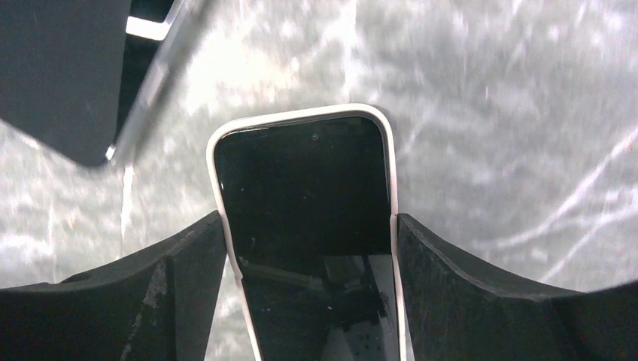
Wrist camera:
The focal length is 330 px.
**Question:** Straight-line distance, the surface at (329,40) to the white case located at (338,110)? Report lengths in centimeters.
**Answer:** Close to 2.8 cm.

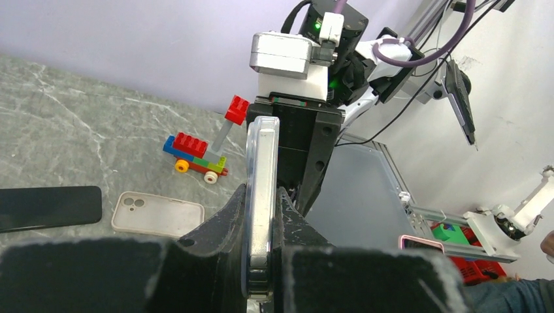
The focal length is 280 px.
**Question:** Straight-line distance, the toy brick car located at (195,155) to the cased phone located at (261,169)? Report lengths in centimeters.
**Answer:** Close to 49.7 cm.

